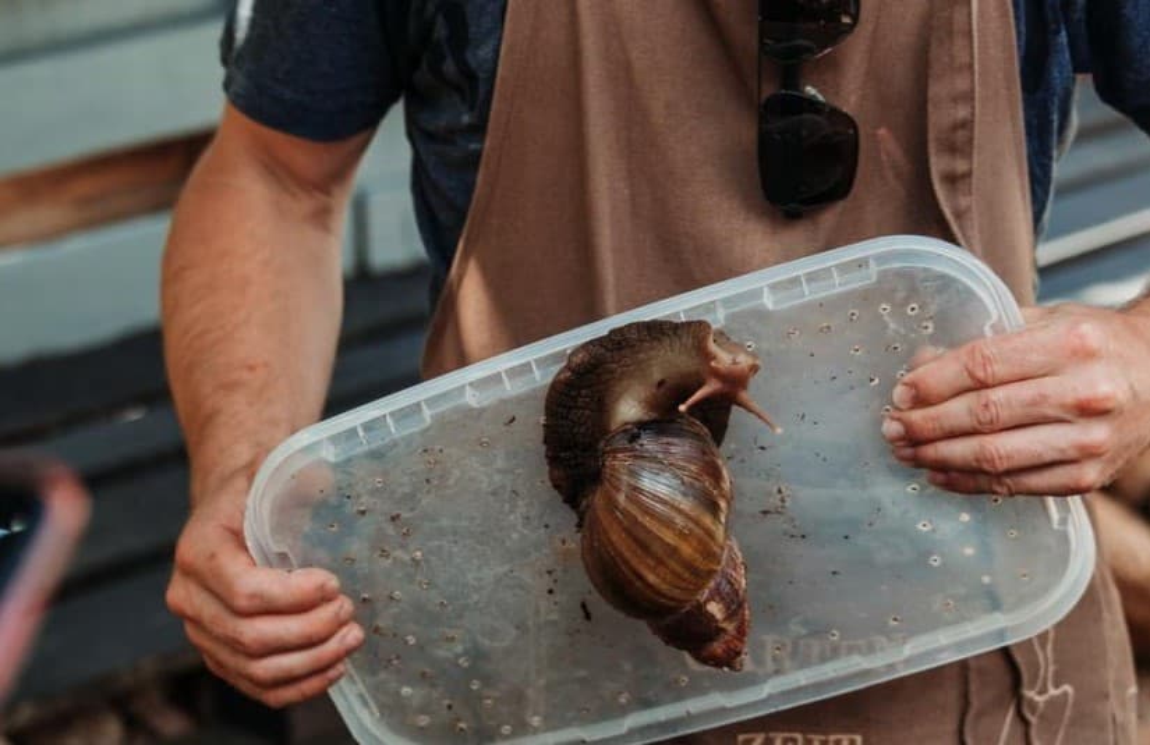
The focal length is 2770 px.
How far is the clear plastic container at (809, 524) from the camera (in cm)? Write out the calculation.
Endpoints: (249, 551), (1018, 322)
Actual span: about 37.1 cm
Span in the image = sqrt((1018 - 249)^2 + (551 - 322)^2) = 802 px
Depth = focal length * actual span / span in the image = 2770 * 37.1 / 802 = 128.1 cm
